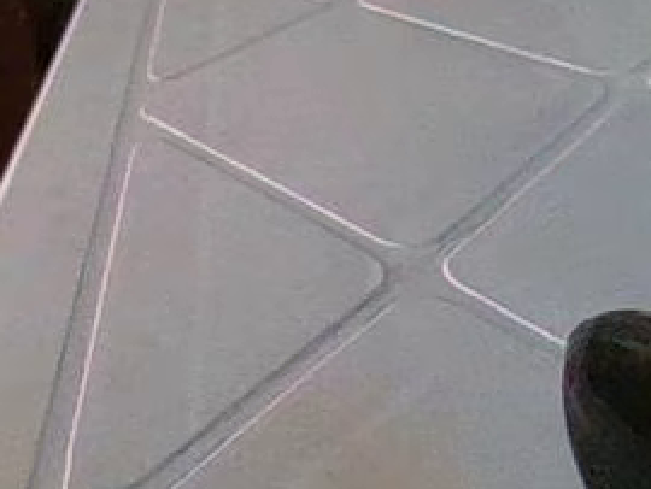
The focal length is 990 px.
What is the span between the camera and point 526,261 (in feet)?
0.680

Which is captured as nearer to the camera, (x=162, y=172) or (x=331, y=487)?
(x=331, y=487)

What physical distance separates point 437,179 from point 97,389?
4.03 inches

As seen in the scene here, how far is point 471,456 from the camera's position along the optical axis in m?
0.160

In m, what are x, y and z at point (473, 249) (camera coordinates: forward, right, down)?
(0.211, 0.030, 0.001)

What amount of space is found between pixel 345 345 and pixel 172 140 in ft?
0.314

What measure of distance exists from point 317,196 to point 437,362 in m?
0.064

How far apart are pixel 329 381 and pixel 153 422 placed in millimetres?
32

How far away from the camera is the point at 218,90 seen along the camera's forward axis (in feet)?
0.923

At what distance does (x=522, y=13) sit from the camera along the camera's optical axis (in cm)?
33.1

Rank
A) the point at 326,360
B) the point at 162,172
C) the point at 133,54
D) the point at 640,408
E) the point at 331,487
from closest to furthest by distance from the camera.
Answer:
the point at 640,408 → the point at 331,487 → the point at 326,360 → the point at 162,172 → the point at 133,54

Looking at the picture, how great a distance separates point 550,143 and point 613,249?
0.157ft

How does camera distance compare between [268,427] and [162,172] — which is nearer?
[268,427]

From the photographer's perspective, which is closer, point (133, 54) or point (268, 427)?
point (268, 427)

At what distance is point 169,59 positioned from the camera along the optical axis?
0.302 m

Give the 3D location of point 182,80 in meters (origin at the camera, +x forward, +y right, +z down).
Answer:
(0.287, -0.043, -0.048)

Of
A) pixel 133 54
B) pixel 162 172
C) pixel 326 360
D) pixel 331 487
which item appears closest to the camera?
pixel 331 487

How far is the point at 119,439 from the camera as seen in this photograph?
160 mm

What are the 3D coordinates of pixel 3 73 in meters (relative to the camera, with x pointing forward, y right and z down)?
(0.495, -0.168, -0.089)

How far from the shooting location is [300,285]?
0.653ft

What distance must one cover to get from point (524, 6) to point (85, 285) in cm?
20.0

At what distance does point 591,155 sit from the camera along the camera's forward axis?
247mm

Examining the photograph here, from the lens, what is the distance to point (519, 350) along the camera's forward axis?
0.183m
